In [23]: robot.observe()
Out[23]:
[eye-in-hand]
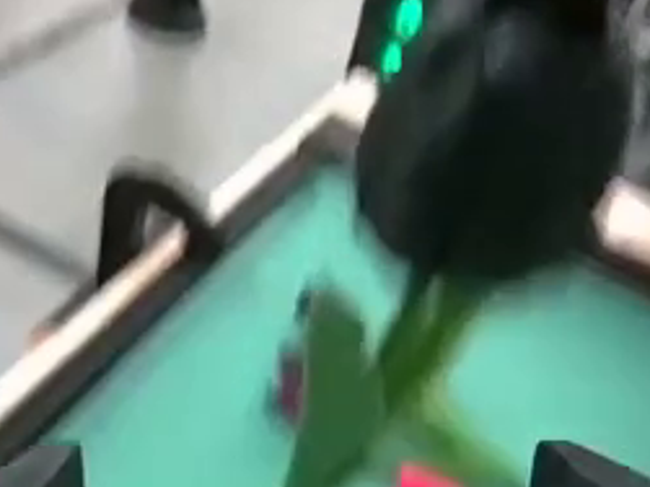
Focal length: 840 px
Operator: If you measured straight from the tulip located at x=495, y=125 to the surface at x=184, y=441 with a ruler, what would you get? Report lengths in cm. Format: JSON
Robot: {"answer_cm": 38.7}
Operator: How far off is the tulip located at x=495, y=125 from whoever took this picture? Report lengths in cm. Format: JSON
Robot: {"answer_cm": 9.8}
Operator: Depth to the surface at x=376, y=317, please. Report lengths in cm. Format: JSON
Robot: {"answer_cm": 56.4}
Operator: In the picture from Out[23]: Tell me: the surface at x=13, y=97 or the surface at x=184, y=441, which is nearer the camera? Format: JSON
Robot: {"answer": "surface at x=184, y=441"}
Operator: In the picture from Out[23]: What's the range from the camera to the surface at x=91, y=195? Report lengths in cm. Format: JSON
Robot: {"answer_cm": 201.7}
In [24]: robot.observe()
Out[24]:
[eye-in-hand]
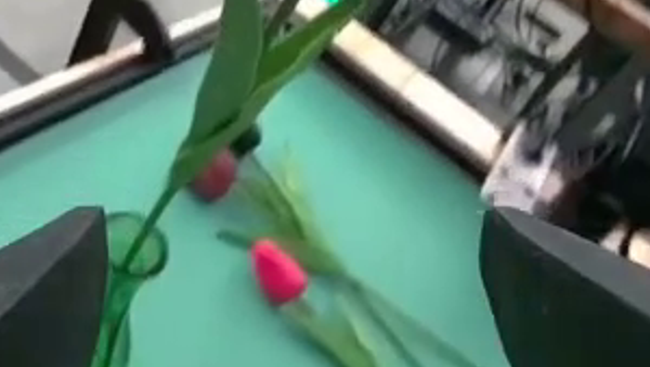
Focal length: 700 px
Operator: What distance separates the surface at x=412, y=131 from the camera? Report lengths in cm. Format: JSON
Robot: {"answer_cm": 73.8}
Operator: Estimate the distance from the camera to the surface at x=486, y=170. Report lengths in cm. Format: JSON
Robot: {"answer_cm": 73.8}
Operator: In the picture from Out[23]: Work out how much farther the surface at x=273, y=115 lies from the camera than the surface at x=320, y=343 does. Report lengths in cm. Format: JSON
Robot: {"answer_cm": 233.1}
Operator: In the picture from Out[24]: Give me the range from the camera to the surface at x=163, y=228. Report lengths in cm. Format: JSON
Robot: {"answer_cm": 49.6}
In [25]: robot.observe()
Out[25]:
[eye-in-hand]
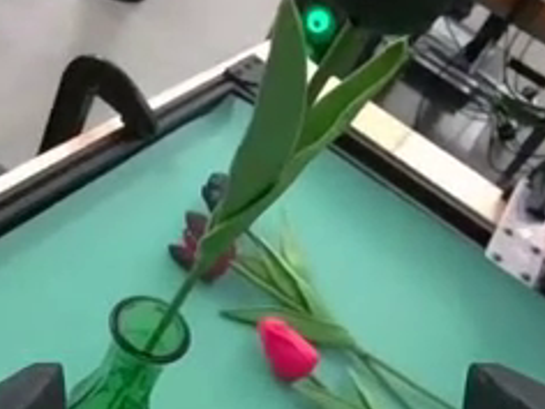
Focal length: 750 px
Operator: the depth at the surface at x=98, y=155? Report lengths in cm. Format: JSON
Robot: {"answer_cm": 58.3}
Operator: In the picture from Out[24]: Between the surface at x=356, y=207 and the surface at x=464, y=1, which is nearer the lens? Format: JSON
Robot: {"answer": "surface at x=356, y=207"}
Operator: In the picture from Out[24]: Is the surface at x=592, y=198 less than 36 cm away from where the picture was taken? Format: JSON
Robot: {"answer": false}
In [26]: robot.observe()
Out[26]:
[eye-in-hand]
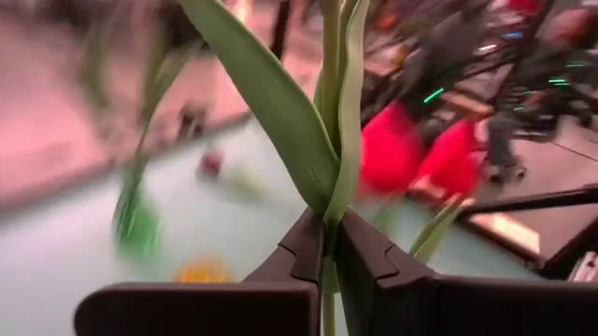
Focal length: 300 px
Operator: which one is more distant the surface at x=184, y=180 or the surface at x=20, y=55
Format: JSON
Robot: {"answer": "surface at x=20, y=55"}
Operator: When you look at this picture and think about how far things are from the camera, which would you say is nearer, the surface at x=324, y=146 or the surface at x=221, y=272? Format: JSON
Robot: {"answer": "surface at x=324, y=146"}
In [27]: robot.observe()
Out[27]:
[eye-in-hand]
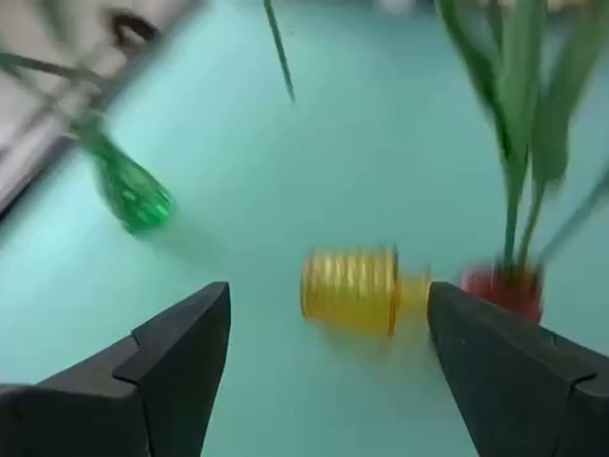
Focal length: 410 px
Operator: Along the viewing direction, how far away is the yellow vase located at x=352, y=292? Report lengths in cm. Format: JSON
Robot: {"answer_cm": 29.4}
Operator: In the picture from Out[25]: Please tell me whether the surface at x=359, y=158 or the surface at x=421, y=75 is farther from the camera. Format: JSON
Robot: {"answer": "surface at x=421, y=75"}
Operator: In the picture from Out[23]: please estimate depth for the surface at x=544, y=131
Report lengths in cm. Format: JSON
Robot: {"answer_cm": 9.9}
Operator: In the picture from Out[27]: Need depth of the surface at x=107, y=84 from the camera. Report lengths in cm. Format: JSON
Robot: {"answer_cm": 56.4}
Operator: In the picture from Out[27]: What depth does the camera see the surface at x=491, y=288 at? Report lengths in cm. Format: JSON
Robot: {"answer_cm": 26.5}
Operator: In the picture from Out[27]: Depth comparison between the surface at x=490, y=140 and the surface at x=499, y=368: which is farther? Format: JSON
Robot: {"answer": "surface at x=490, y=140"}
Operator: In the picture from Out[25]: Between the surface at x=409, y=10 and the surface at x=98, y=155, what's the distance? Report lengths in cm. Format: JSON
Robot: {"answer_cm": 43.6}
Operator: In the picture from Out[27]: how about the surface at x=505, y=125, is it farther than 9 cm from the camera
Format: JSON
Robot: {"answer": true}
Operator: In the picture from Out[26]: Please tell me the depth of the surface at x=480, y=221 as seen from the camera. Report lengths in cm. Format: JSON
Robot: {"answer_cm": 66.0}
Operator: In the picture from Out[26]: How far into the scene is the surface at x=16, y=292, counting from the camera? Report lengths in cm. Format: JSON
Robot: {"answer_cm": 35.3}
